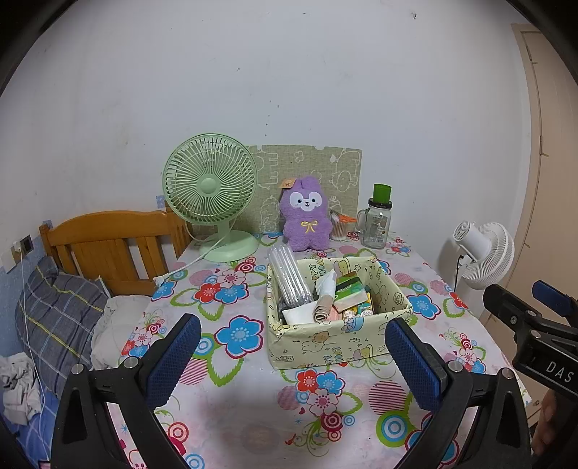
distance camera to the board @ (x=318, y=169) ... 651 mm.
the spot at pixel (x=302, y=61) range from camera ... 483 mm.
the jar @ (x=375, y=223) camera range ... 602 mm.
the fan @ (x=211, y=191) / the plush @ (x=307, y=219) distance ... 268 mm.
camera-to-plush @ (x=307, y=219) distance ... 595 mm.
